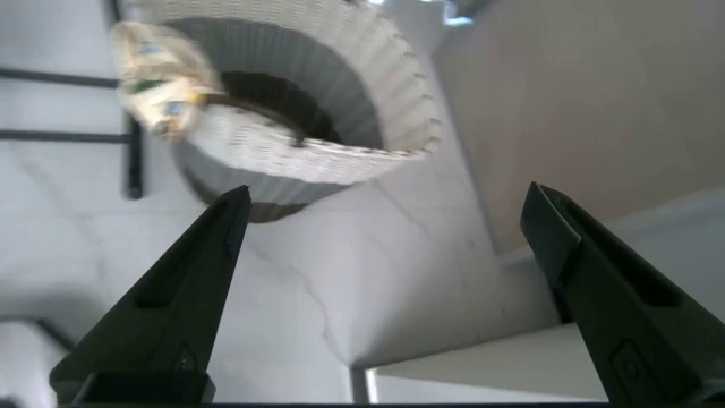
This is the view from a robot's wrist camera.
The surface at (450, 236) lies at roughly 111.5 cm from the camera.
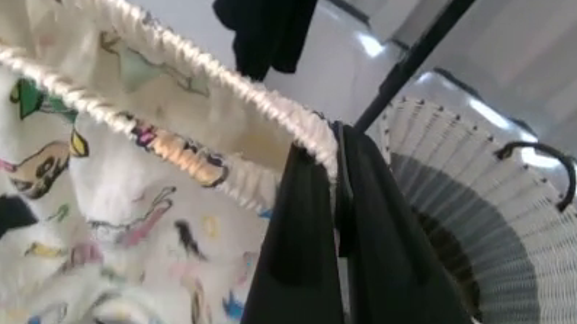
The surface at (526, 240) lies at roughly 87.7 cm from the camera.
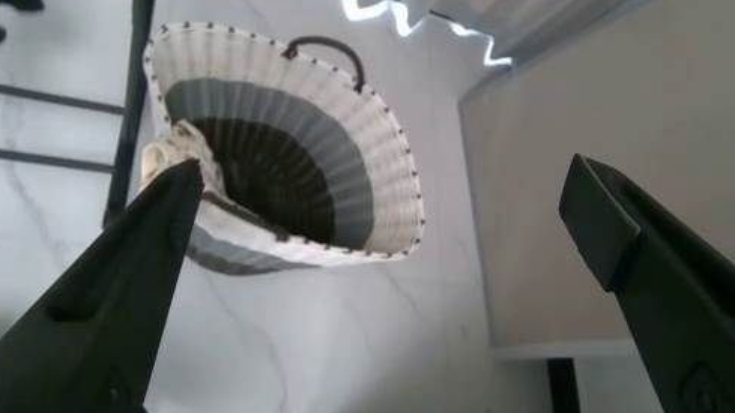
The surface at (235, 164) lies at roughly 114.2 cm from the camera.
